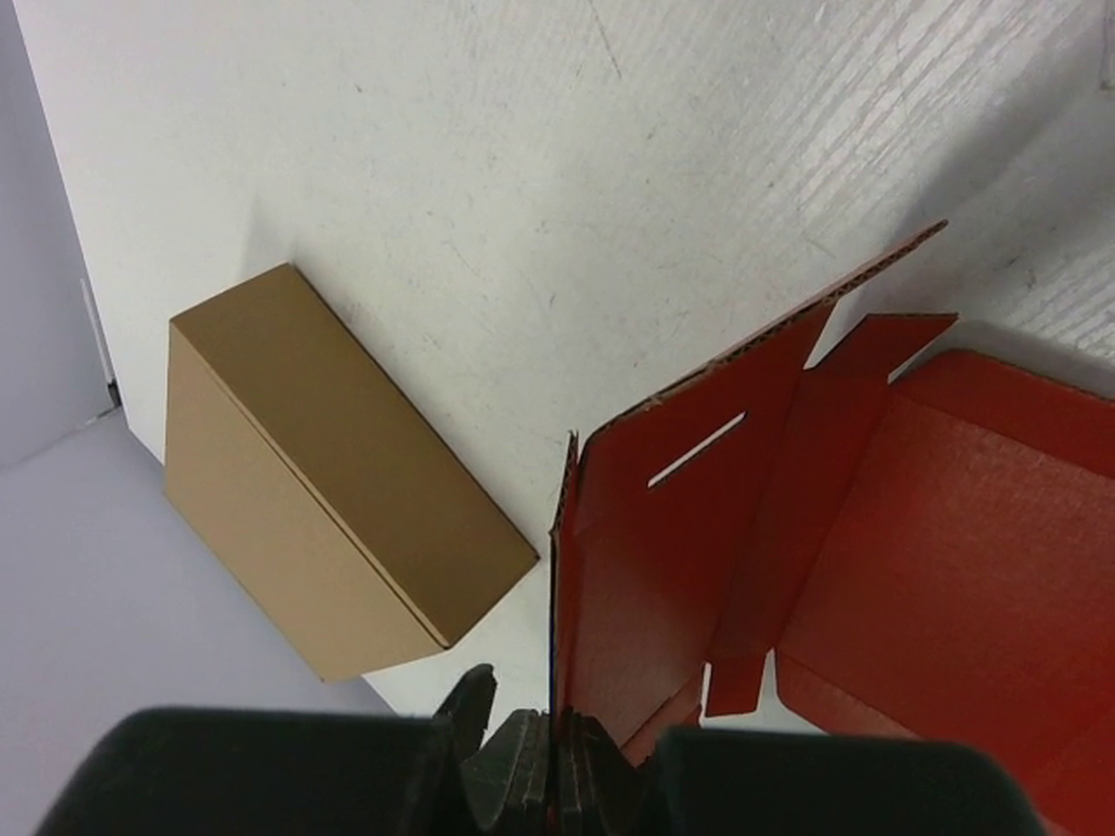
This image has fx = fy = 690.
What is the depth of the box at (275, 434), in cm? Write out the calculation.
Real size ~ 17.3 cm
Edges: (176, 317), (452, 642)
Size in the image = sqrt((452 - 176)**2 + (642 - 317)**2) = 426 px
Distance = focal length * real size / size in the image = 690 * 17.3 / 426 = 28.0 cm
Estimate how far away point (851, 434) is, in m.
0.161
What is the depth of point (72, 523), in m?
0.675
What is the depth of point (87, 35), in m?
0.310
